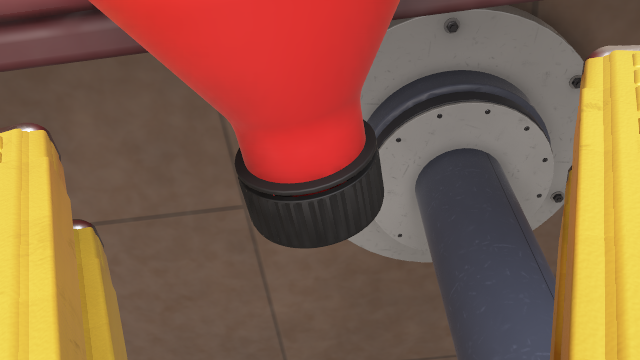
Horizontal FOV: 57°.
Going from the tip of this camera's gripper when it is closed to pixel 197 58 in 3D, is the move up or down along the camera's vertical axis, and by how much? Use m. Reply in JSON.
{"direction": "up", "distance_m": 0.020}

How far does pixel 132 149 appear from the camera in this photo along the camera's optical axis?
109.4 cm

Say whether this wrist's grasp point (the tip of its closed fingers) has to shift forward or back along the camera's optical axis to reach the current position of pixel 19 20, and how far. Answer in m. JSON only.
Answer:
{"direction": "forward", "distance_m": 0.049}

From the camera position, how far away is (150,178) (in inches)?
44.62

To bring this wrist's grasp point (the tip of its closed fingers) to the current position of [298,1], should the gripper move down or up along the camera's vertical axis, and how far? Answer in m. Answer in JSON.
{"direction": "up", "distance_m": 0.028}

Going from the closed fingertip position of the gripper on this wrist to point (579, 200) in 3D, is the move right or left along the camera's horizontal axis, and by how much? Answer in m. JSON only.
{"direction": "right", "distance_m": 0.040}

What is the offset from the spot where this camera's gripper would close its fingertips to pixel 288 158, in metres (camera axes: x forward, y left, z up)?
(0.004, 0.008, 0.001)

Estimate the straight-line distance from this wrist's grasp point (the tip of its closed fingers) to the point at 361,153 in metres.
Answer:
0.02

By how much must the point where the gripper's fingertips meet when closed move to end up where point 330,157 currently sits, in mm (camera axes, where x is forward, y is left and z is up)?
(7, -3, 1)

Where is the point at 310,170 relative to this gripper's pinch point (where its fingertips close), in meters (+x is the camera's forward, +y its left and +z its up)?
(0.007, 0.002, -0.002)

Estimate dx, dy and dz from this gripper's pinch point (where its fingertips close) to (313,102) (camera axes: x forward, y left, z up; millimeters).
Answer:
(-11, 1, 13)

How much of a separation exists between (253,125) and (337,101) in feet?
0.07

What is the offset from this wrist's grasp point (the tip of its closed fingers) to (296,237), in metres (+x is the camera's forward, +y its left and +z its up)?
(0.018, 0.006, -0.021)

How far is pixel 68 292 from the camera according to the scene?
0.10 metres

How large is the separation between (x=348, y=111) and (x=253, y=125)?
25 millimetres

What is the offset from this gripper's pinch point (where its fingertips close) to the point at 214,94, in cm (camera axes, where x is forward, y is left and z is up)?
(-1.2, 2.4, 1.5)

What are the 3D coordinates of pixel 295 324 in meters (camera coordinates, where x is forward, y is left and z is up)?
(1.392, 0.058, -0.345)

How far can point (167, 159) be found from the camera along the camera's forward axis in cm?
110.8

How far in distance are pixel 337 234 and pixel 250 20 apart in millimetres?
74

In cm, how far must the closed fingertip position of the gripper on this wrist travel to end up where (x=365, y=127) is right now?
3.1
